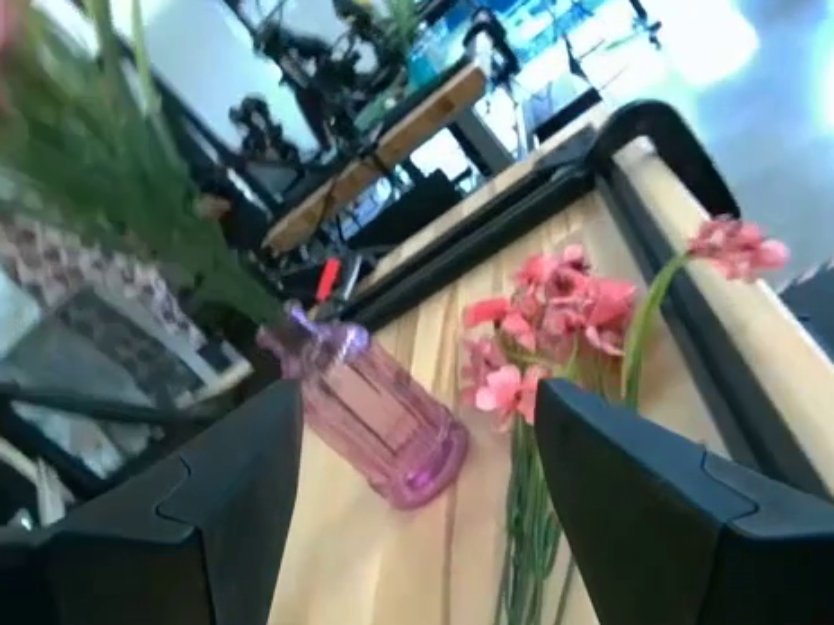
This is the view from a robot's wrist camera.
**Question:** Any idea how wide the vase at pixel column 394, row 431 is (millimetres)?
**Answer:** 58 millimetres

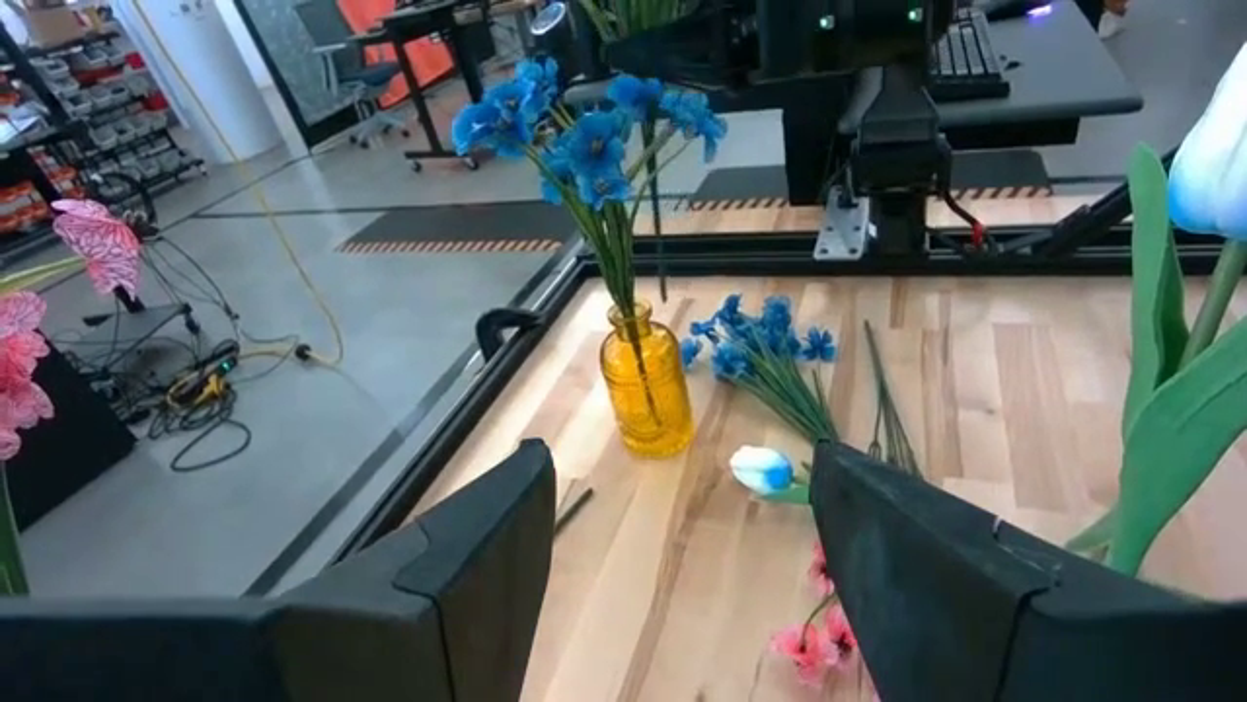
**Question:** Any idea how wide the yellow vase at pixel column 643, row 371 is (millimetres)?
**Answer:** 58 millimetres

